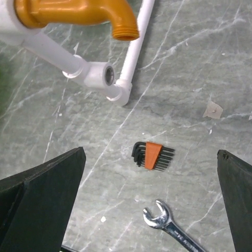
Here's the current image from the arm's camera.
### Sideways distance, fingertips to the wrench near 167,224 (centimetres)? Round it. Tell me briefly.
Just about 2 cm right.

### I need the approach-axis distance from the fingertips to the wrench near 167,224. (in centimetres) Round it. Tell me briefly.
4 cm more.

